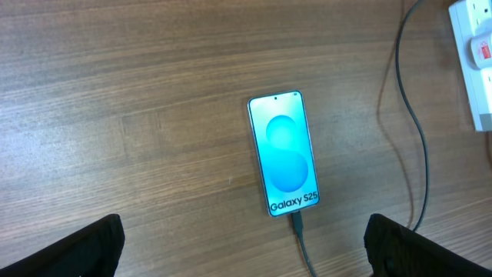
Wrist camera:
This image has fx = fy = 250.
Please report the distance between the lens and the phone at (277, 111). Use centimetres. Return JSON.
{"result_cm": 30.0}
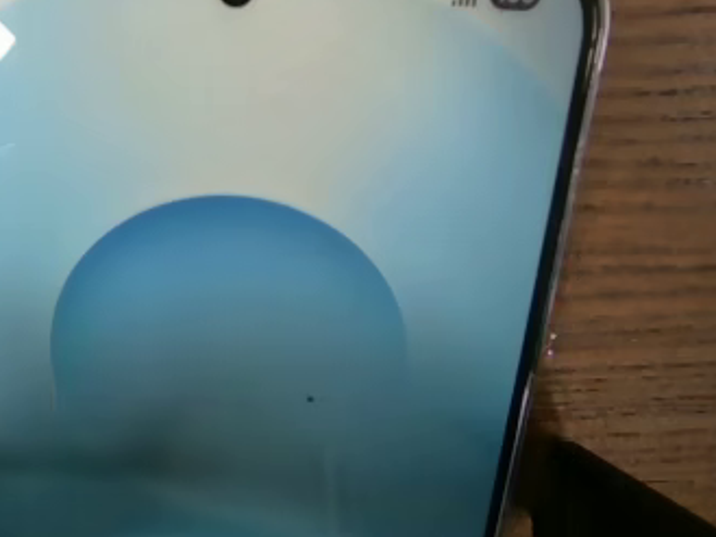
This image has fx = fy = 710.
Please report the distance between the lens and the phone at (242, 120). Use centimetres. Return JSON.
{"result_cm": 7.4}
